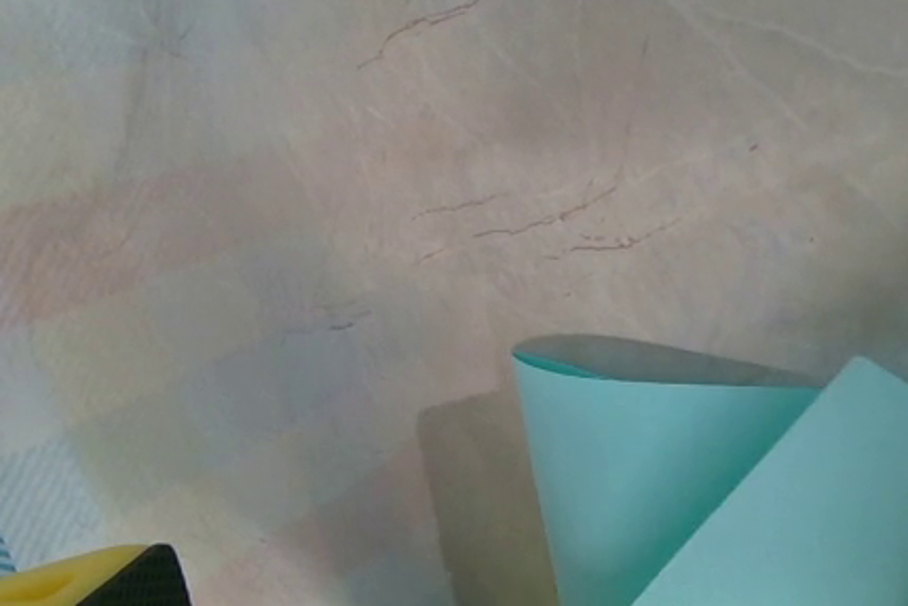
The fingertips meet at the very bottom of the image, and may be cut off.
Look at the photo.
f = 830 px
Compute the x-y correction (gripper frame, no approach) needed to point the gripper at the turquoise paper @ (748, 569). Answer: right: 0.021 m, up: 0.003 m
